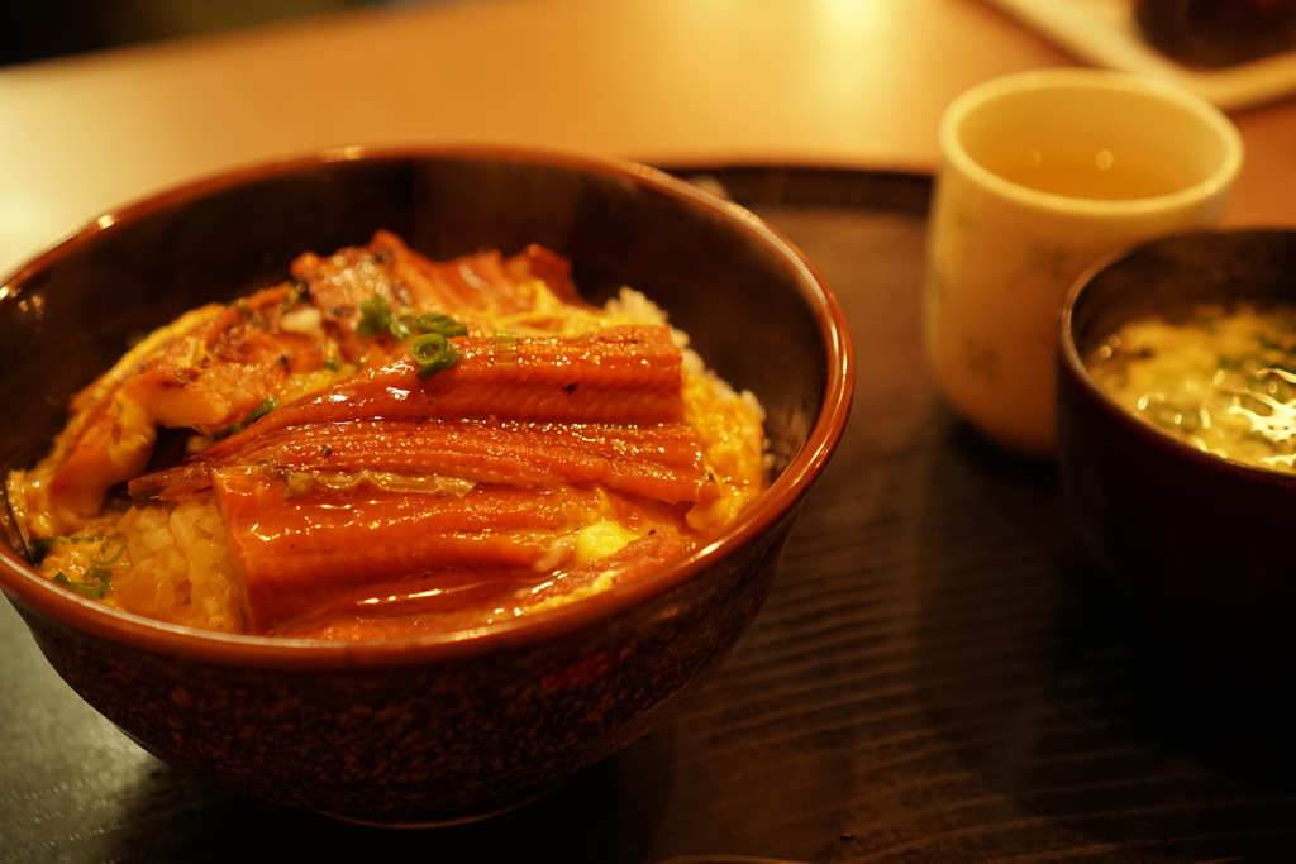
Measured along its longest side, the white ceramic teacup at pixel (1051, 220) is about 85 millimeters.
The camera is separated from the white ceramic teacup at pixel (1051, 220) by 322 millimeters.
